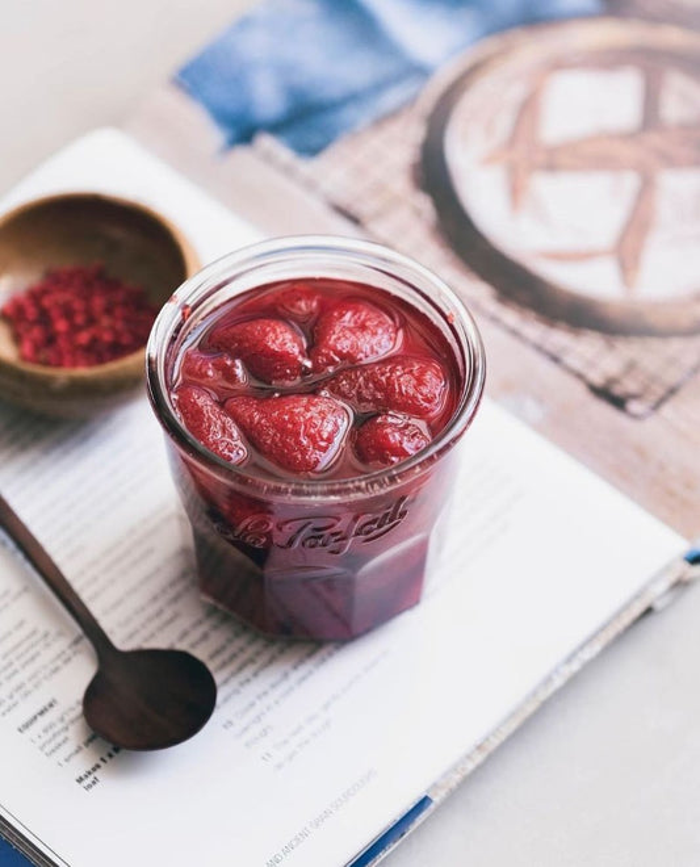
The jar rim at x=330, y=251 and the le parfait jam jar at x=313, y=426 are 65 mm apart.
The straight-line distance between the glass jar at x=313, y=520 and the spoon bowl at x=149, y=698 is 76 mm.
From the viewpoint of this photo, the glass jar at x=313, y=520 is 437 mm away.
Relative to the camera, the jar rim sits at a depth of 485 mm.
The vector from the spot at x=466, y=96 to the spot at x=499, y=459 has a length of 153 mm.
Relative to the camera, the spoon bowl at x=149, y=698 sits at a depth of 472 mm.
